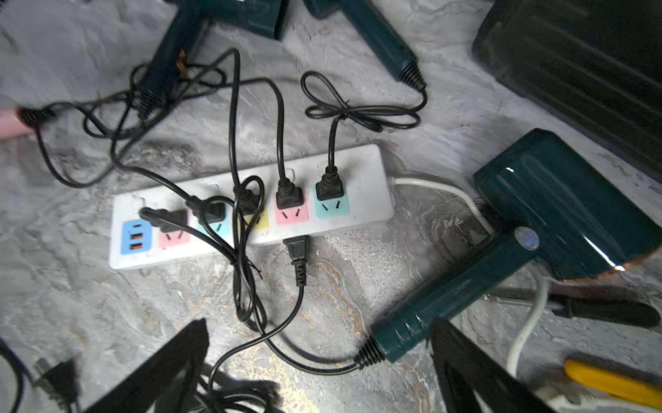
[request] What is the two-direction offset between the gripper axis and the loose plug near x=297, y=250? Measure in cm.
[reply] 3.0 centimetres to the left, 5.8 centimetres down
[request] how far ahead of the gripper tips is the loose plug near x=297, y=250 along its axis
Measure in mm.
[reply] 128 millimetres
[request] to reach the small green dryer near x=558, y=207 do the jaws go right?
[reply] Yes
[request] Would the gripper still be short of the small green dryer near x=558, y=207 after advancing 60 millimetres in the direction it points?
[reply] Yes
